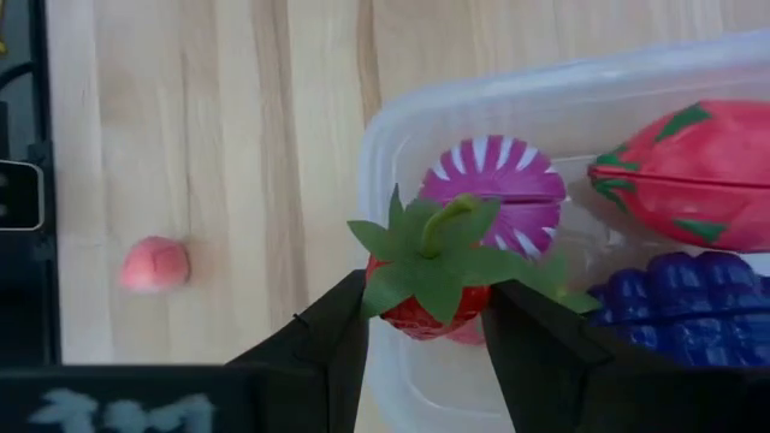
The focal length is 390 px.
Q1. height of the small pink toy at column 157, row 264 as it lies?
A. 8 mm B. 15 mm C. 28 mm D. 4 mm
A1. C

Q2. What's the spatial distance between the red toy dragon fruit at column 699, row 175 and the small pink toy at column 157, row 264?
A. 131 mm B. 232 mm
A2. B

